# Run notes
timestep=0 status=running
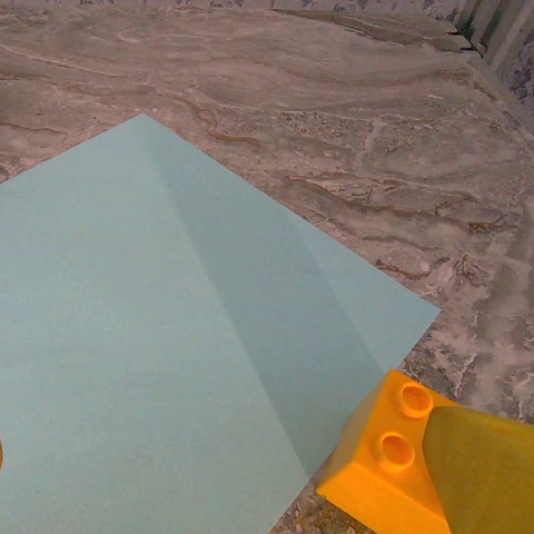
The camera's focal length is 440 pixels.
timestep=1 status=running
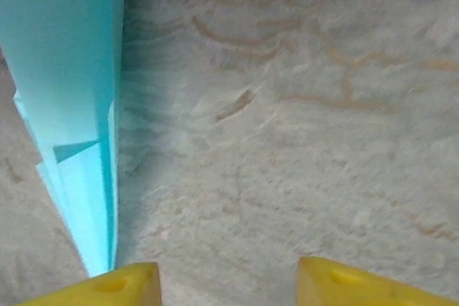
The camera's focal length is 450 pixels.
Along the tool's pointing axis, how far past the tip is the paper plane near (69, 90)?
Approximately 0.144 m.
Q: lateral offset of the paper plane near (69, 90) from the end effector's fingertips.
0.081 m left or so.
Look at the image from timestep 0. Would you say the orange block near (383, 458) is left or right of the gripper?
Right, as far as I can tell.
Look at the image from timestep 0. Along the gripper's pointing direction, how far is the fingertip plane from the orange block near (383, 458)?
0.008 m in the pointing direction.
